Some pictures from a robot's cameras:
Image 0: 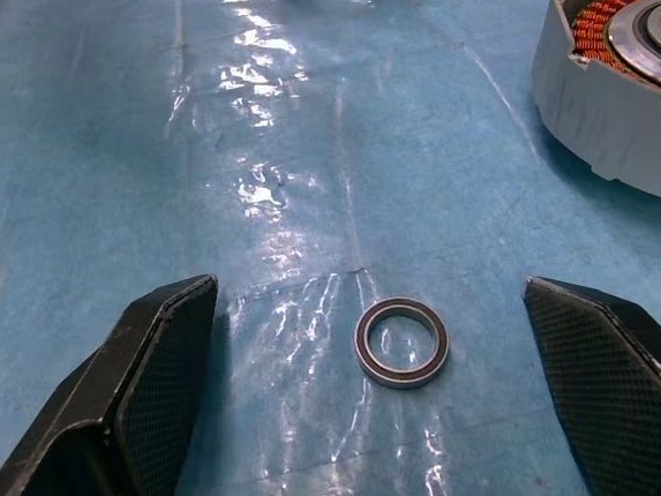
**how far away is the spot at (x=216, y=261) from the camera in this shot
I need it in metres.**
The camera sees the spot at (x=216, y=261) at a depth of 0.117 meters.

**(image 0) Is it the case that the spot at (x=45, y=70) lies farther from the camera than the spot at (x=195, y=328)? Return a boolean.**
true

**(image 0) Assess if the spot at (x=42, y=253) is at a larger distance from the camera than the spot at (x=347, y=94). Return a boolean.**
false

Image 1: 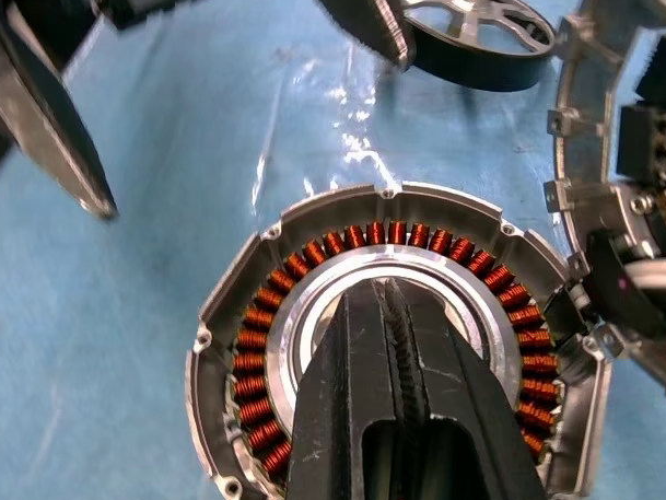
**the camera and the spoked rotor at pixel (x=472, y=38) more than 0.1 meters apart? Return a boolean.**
true

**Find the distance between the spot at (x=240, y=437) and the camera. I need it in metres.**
The camera sees the spot at (x=240, y=437) at a depth of 0.101 meters.

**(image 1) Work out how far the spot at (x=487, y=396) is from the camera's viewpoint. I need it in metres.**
Seen from the camera, the spot at (x=487, y=396) lies at a depth of 0.063 meters.

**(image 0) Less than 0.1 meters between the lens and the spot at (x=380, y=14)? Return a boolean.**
false

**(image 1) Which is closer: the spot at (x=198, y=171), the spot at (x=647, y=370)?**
When the spot at (x=198, y=171) and the spot at (x=647, y=370) are compared by distance to the camera, the closer is the spot at (x=647, y=370).

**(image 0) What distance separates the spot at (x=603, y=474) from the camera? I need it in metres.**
Measured from the camera, the spot at (x=603, y=474) is 0.073 meters away.

